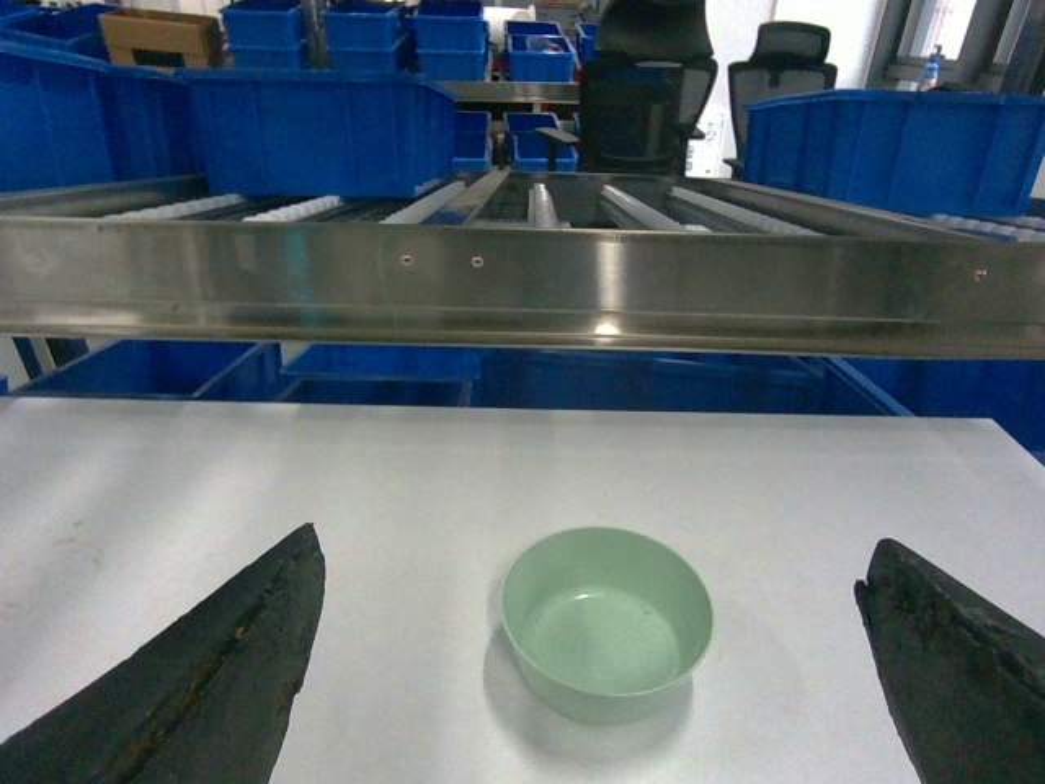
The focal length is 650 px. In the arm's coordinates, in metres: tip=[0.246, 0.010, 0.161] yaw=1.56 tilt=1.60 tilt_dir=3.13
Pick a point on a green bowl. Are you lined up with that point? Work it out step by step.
Green bowl: pixel (604, 623)
Where the gripper would land, going straight down: below the image
Offset right in the image ~ 0.036 m
Offset up in the image ~ 0.214 m
Image right, in the arm's axes = (cos(yaw), sin(yaw)) = (cos(1.56), sin(1.56)) = (0.011, 1.000)
Image up, in the arm's axes = (-sin(yaw), cos(yaw)) = (-1.000, 0.011)
Move = offset right * image right + offset up * image up = 0.036 * (0.011, 1.000) + 0.214 * (-1.000, 0.011) = (-0.214, 0.038) m
Target = tip + move = (0.246, 0.010) + (-0.214, 0.038) = (0.032, 0.048) m
Length of the move = sqrt((-0.214)**2 + 0.038**2) = 0.217 m
Lined up (within 0.02 m)? 0.217 >= 0.02, so no
